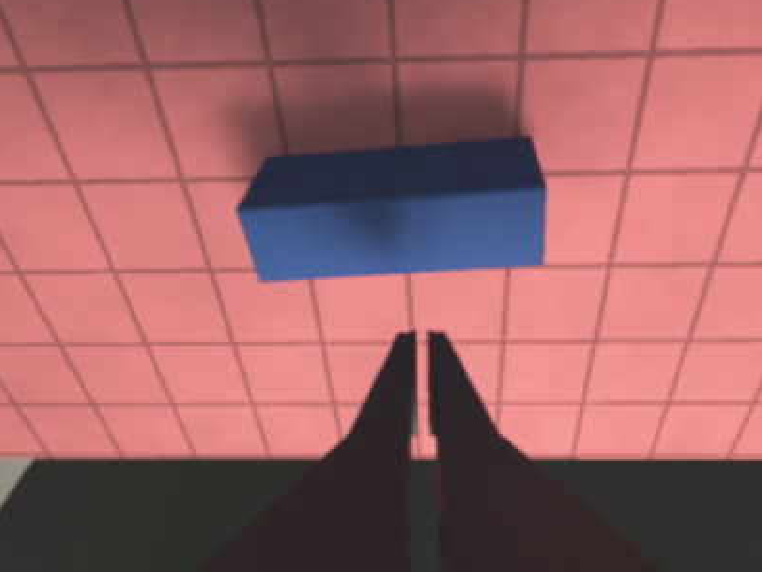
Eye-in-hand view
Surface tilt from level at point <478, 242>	0°
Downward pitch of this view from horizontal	53°
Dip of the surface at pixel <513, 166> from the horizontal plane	90°
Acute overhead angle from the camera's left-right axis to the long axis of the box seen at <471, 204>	8°
